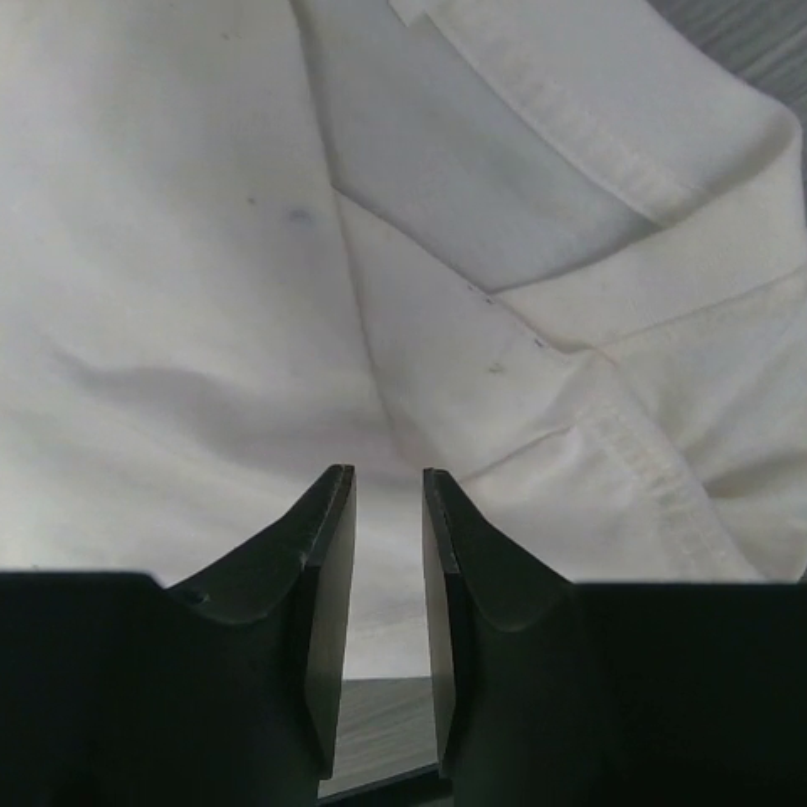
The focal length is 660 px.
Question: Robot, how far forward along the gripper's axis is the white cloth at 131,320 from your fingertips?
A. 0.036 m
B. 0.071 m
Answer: A

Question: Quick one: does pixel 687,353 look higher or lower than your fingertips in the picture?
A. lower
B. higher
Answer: B

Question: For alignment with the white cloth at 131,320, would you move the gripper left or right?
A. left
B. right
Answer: A

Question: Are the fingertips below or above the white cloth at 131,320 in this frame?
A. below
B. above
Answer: A

